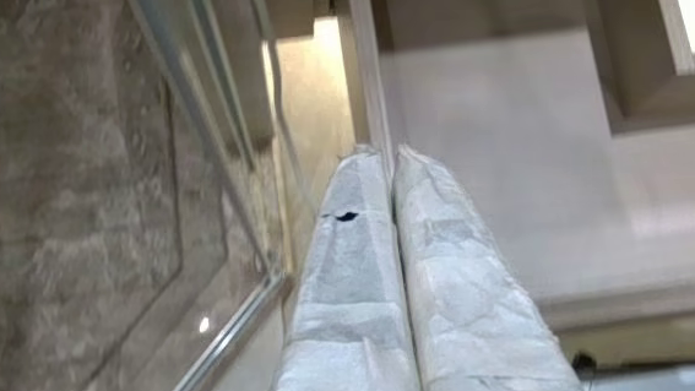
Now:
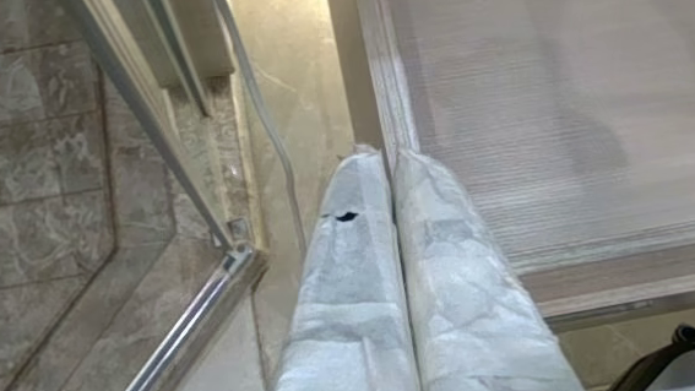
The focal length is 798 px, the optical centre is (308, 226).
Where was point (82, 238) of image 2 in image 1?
[156, 258]
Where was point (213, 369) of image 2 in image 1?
[251, 361]
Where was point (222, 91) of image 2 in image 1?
[265, 151]
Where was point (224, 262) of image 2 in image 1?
[263, 282]
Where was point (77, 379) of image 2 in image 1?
[151, 364]
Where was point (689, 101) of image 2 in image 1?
[595, 190]
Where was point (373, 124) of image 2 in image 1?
hidden
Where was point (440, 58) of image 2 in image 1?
[427, 152]
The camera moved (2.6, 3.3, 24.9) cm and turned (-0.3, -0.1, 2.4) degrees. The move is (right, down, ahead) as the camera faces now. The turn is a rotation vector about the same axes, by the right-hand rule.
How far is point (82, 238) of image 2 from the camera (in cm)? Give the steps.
Same point in image 1: (156, 258)
Lens distortion: small
Corrected for the turn = (156, 258) rotated by (0.3, 0.1, -2.4) degrees = (159, 260)
Parallax in x = 159 - 82 = 77 px
Pixels from centre = 159 - 308 = -149 px
Depth = (focal length * move right - pixels from centre * move ahead) / parallax = (798 * 2.6 - (-149) * 24.9) / 77 = (2074.8 - (-3710.1)) / 77 = 5784.9 / 77 = 75.1 cm
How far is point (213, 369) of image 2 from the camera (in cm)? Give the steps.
Same point in image 1: (251, 361)
Lens distortion: small
Corrected for the turn = (251, 361) rotated by (0.3, 0.1, -2.4) degrees = (258, 359)
Parallax in x = 258 - 213 = 45 px
Pixels from centre = 258 - 308 = -50 px
Depth = (focal length * move right - pixels from centre * move ahead) / parallax = (798 * 2.6 - (-50) * 24.9) / 45 = (2074.8 - (-1245)) / 45 = 3319.8 / 45 = 73.8 cm
